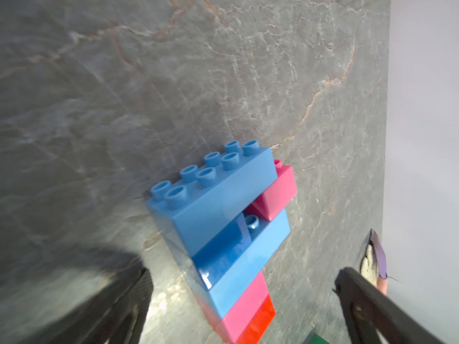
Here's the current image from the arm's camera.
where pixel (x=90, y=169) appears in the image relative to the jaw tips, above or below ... above
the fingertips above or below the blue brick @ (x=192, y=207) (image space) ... below
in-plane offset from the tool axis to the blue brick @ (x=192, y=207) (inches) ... left by 0.8 / up by 1.5
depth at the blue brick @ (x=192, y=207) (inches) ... 3.1
